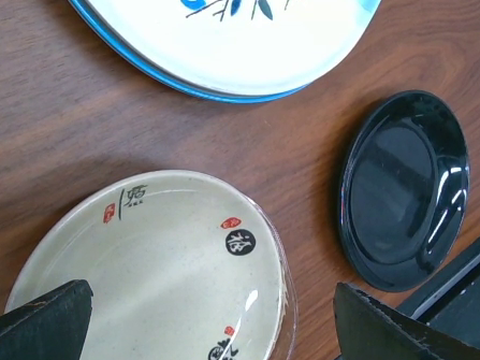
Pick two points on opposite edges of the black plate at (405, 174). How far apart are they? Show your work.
True span: about 14.9 cm
Opposite edges: (403, 92), (403, 289)
Span in the image = 289 - 92 = 197 px
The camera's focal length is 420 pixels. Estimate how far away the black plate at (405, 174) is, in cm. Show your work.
Depth = focal length * true span / span in the image = 420 * 14.9 / 197 = 31.8 cm
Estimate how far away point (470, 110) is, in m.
0.37
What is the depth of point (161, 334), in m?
0.22
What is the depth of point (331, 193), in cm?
29.8
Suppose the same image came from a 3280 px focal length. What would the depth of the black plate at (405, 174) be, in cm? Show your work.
Depth = focal length * true span / span in the image = 3280 * 14.9 / 197 = 248.1 cm
